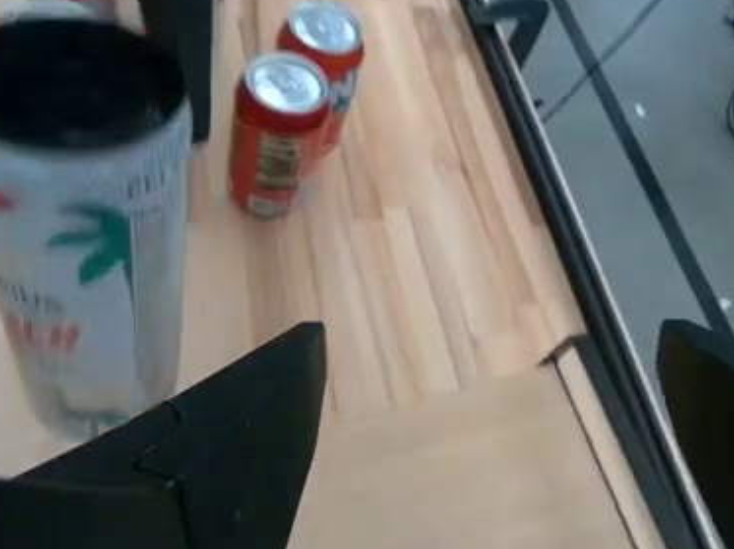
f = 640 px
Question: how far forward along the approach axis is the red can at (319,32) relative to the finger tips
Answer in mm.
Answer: Looks like 385 mm.

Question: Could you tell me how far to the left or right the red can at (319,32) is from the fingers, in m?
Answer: Probably 0.098 m left.

